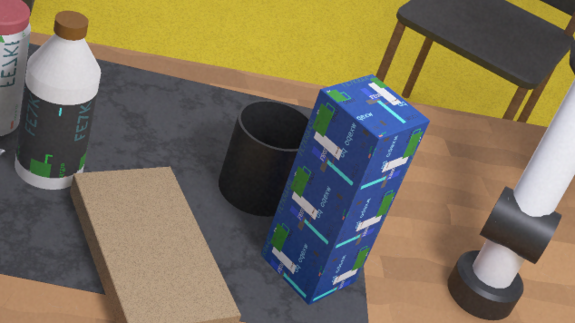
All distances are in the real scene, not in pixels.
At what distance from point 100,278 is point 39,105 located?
16.9cm

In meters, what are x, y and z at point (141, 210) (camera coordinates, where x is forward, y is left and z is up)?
(0.868, 0.140, -0.047)

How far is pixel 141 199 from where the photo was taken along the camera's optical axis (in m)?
0.880

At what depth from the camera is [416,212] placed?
1.030 meters

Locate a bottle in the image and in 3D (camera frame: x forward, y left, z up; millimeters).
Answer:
(58,105), at (832, 211, 51)

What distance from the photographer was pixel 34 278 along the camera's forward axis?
2.635 ft

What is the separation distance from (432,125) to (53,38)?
54.4 centimetres

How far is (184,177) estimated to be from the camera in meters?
0.965

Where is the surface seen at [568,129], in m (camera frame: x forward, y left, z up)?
(0.841, -0.258, 0.030)

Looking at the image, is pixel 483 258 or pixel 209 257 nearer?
pixel 209 257

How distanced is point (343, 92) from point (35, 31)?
7.202ft

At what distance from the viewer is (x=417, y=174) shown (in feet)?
3.569

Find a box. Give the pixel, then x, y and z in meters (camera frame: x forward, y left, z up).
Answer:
(152, 259), at (0.823, 0.122, -0.088)

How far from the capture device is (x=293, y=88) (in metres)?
1.160

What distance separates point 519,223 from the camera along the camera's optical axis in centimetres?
86.3

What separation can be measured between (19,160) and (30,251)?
10.9 cm

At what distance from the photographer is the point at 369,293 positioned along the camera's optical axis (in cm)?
90.8
